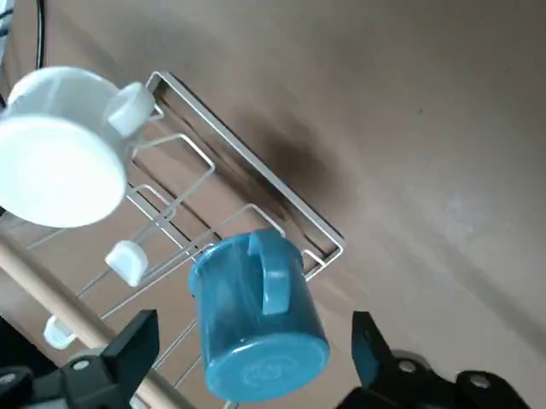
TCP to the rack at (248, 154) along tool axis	6.2in
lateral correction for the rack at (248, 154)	left
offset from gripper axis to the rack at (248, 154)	left 0.7in, up 3.2in
